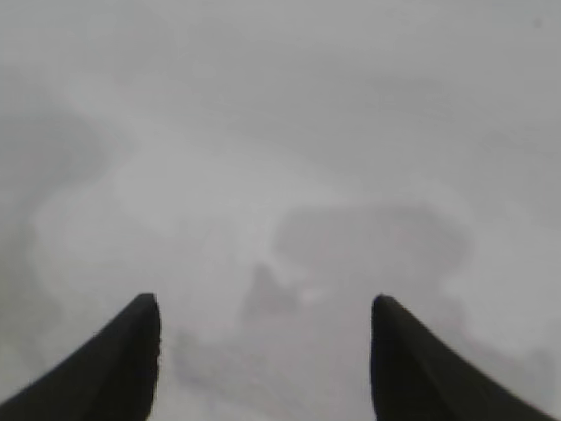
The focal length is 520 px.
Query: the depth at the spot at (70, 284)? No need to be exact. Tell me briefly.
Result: About 10 inches from the camera.
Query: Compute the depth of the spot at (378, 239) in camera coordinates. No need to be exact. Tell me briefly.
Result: About 9 inches.
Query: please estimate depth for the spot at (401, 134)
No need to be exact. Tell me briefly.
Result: 10 inches.
